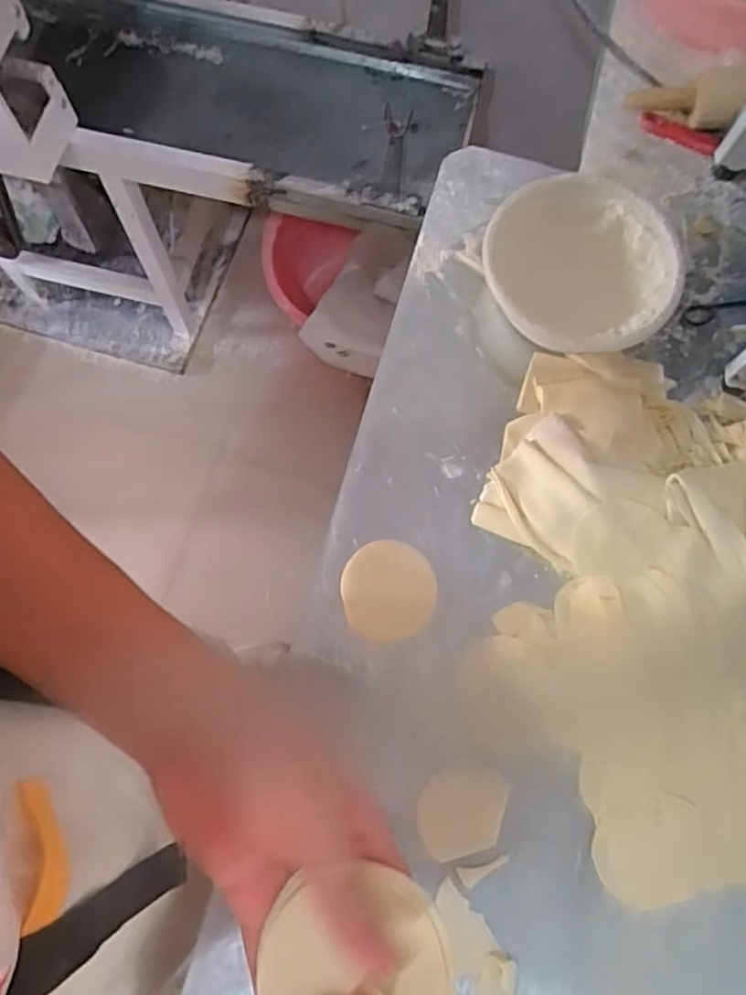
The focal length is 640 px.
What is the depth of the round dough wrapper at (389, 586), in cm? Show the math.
Edge pixels: (388, 540), (388, 644)
Physical size: about 9.4 cm
Apparent size = 644 - 540 = 104 px
Depth = focal length * physical size / apparent size = 640 * 9.4 / 104 = 57.8 cm
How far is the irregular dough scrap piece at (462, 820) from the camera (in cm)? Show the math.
Edge pixels: (459, 766), (459, 860)
Physical size: about 7.9 cm
Apparent size = 860 - 766 = 94 px
Depth = focal length * physical size / apparent size = 640 * 7.9 / 94 = 53.8 cm
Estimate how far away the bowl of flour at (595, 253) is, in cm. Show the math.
Edge pixels: (481, 260), (683, 260)
Physical size: about 20.3 cm
Apparent size = 683 - 481 = 202 px
Depth = focal length * physical size / apparent size = 640 * 20.3 / 202 = 64.3 cm
